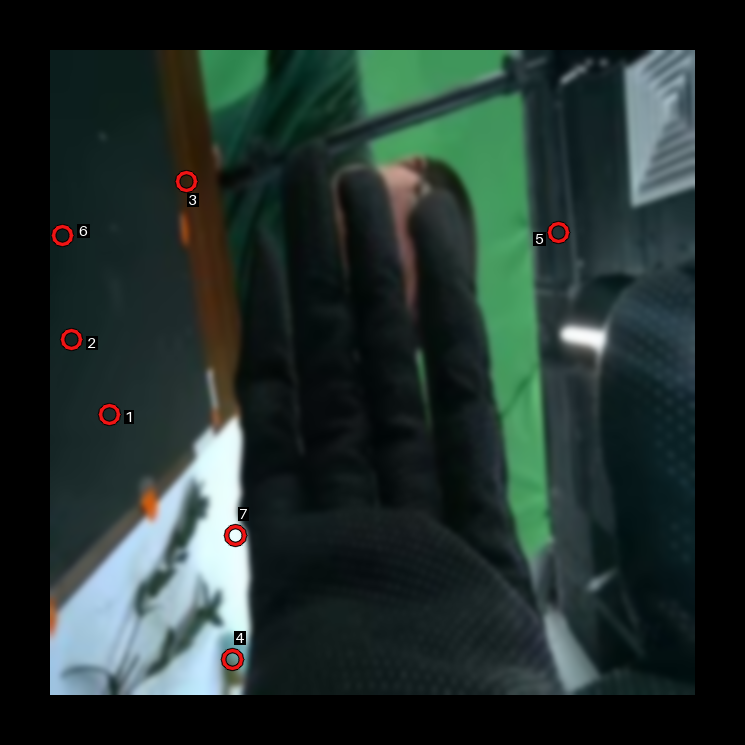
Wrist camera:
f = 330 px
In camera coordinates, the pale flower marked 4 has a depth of 28.3 centimeters.
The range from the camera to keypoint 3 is 33.9 centimeters.
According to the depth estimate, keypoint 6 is 17.6 centimeters from the camera.
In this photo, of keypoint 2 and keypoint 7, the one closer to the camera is keypoint 2.
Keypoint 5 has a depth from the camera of 239.0 centimeters.
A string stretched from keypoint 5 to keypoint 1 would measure 272.9 centimeters.
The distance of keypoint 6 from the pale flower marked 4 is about 21.7 centimeters.
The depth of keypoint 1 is 19.1 centimeters.
